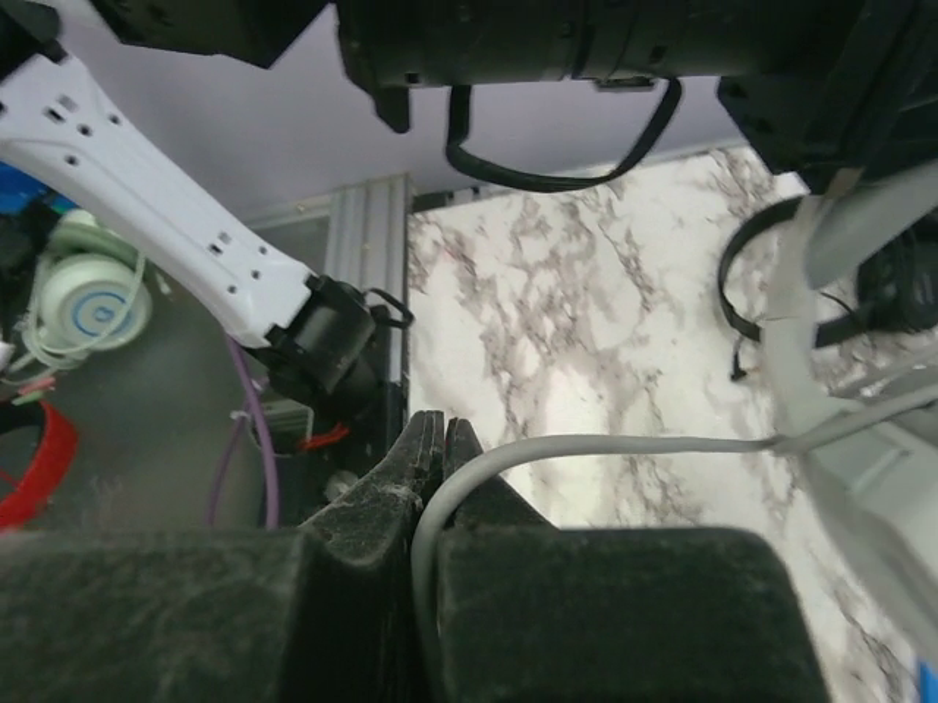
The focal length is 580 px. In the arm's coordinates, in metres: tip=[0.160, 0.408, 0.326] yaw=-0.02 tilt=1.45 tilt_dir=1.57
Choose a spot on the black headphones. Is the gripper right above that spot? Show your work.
Black headphones: at (897, 281)
Spot straight below the gripper: (548, 621)
Error right in the image ~ 0.279 m
Error up in the image ~ 0.210 m
Image right, in the arm's axes = (cos(yaw), sin(yaw)) = (cos(-0.02), sin(-0.02)) = (1.000, -0.020)
Image up, in the arm's axes = (-sin(yaw), cos(yaw)) = (0.020, 1.000)
Move = error right * image right + error up * image up = 0.279 * (1.000, -0.020) + 0.210 * (0.020, 1.000) = (0.283, 0.204) m
New position = tip + move = (0.160, 0.408) + (0.283, 0.204) = (0.443, 0.612) m
Length of the move = sqrt(0.283**2 + 0.204**2) = 0.349 m
Lined up (within 0.02 m)? 0.349 >= 0.02, so no
